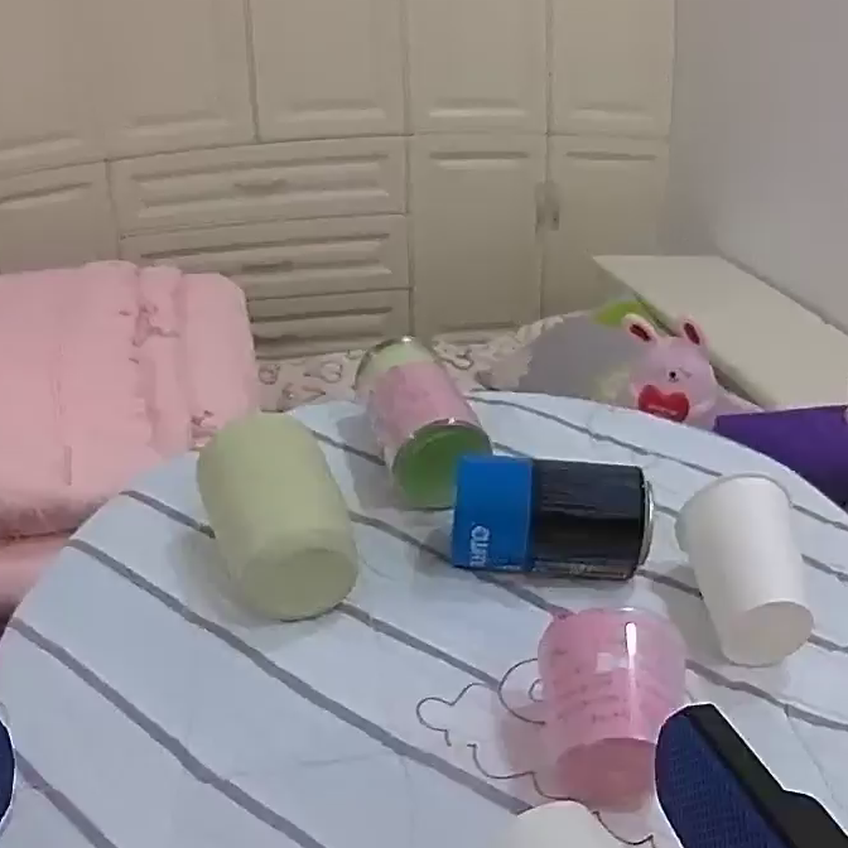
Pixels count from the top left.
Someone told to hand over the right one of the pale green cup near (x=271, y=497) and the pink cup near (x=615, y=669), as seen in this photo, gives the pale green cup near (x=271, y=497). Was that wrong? yes
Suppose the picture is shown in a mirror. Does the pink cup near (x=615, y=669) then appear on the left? yes
